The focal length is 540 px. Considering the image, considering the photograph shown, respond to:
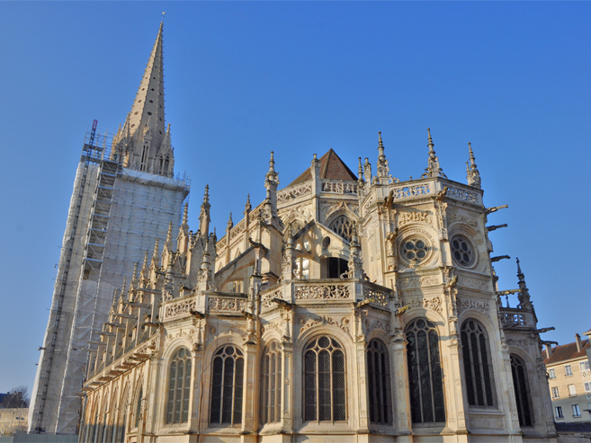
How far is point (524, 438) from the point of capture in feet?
70.6

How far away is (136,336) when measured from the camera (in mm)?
30309

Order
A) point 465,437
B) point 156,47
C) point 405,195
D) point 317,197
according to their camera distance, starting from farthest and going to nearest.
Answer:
point 156,47 → point 317,197 → point 405,195 → point 465,437

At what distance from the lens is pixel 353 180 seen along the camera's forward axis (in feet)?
107

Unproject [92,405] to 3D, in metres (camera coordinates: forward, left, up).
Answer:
(36.48, 13.93, -12.63)

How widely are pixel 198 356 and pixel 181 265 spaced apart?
36.6ft

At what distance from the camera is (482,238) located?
2193cm

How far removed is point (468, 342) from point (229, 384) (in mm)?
8927

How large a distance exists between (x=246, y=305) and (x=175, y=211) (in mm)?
37165

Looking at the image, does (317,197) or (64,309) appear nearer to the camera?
(317,197)

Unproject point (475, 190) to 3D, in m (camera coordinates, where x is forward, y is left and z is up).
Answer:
(22.72, -7.61, 1.29)

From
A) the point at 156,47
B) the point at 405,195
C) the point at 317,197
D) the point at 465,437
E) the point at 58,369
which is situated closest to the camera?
the point at 465,437

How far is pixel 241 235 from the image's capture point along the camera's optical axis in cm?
3287

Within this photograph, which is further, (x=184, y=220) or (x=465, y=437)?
(x=184, y=220)

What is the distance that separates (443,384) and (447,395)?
0.43m

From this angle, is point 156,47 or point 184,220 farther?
point 156,47

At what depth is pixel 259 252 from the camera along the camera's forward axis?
2328 cm

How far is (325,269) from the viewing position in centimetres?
2686

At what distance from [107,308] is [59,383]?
749 cm

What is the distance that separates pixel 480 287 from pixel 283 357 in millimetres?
8378

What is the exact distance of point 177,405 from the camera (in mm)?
19649

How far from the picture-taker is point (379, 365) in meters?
18.9

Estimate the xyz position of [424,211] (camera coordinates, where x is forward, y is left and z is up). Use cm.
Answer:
(2157, -517, 40)
